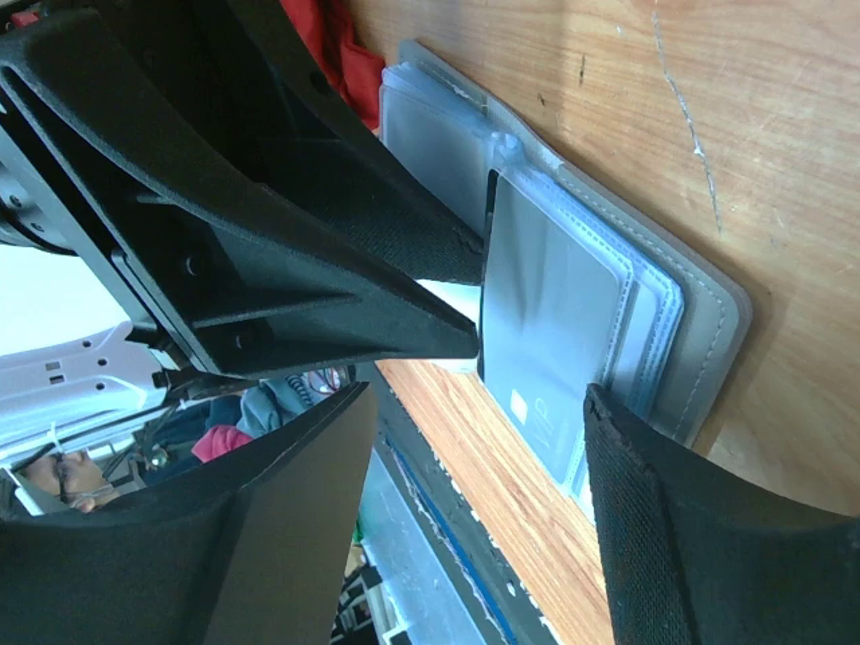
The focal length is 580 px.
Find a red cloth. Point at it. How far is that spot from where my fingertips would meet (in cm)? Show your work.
Where the fingertips would meet: at (472, 395), depth ~ 14.9 cm
Red cloth: at (218, 436), depth ~ 92.2 cm
Forward = object depth - fingertip depth = 92.2 - 14.9 = 77.3 cm
Right of the fingertips ~ -43.9 cm
Down from the fingertips ~ 16.8 cm
Straight-line distance = sqrt(forward**2 + right**2 + down**2) = sqrt(77.3**2 + (-43.9)**2 + 16.8**2) = 90.5 cm
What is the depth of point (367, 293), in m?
0.156
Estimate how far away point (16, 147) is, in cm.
13.1
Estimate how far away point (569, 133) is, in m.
0.142
